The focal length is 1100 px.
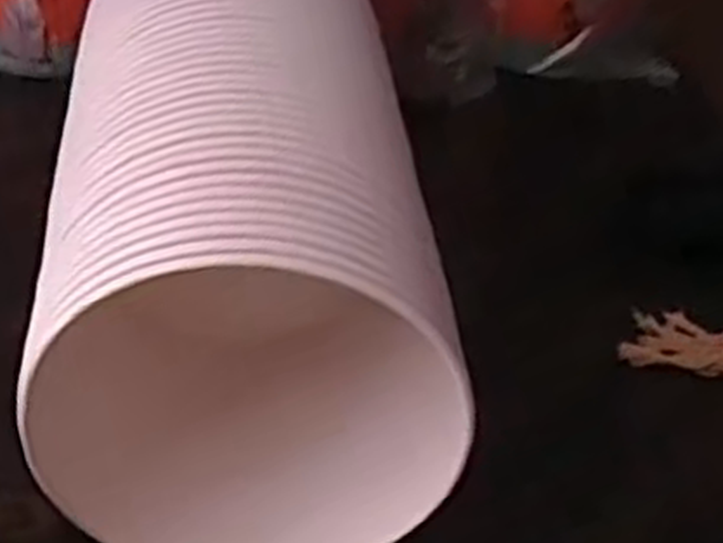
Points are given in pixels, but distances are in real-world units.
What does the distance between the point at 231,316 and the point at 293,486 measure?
0.248 ft

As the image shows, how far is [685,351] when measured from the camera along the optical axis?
0.62 m

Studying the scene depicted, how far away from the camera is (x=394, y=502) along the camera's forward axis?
0.44 metres

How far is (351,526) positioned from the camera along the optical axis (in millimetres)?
441

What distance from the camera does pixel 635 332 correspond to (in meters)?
0.64

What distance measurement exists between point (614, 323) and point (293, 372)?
0.25 metres

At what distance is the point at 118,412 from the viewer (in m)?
0.45

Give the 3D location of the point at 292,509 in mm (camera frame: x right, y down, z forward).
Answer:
(-29, 98, 447)

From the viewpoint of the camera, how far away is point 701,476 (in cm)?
57.2

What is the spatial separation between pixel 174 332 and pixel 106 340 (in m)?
0.03

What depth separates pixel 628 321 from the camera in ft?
2.12

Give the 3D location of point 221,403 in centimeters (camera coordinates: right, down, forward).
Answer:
(-6.0, 5.6, 45.8)

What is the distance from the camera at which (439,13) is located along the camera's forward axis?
2.730ft

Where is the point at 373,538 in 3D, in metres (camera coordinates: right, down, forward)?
(0.004, 0.107, 0.436)

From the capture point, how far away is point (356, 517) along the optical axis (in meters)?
0.44
